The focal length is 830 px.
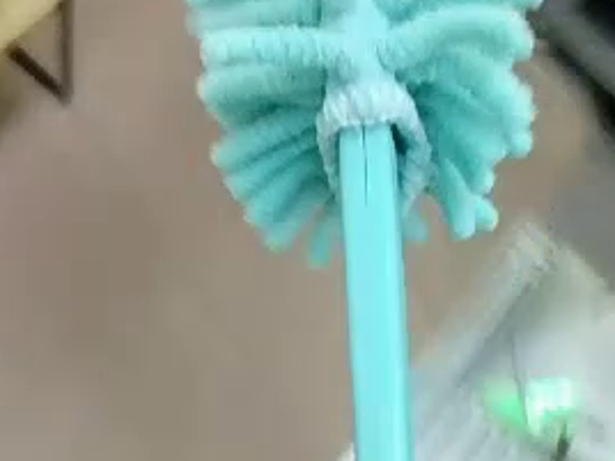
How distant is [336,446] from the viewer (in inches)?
27.78

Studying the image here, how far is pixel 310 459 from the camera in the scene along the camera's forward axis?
0.693 m

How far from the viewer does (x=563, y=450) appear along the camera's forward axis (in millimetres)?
884

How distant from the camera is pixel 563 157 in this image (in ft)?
2.877

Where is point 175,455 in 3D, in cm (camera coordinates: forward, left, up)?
(66.2, 10.9, -18.3)

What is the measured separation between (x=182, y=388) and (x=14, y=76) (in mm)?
324

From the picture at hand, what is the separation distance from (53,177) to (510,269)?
0.553 m

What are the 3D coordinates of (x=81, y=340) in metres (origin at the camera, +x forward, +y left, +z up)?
(0.670, 0.188, -0.089)

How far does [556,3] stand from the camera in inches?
78.43

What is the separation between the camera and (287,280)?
2.427 feet

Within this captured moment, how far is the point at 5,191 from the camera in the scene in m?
0.693

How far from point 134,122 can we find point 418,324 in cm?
32.0

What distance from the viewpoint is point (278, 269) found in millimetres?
741

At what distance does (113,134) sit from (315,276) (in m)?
0.224

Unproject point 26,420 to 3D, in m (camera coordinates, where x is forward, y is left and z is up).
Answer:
(0.636, 0.228, -0.150)

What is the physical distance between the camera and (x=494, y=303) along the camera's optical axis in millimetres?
962
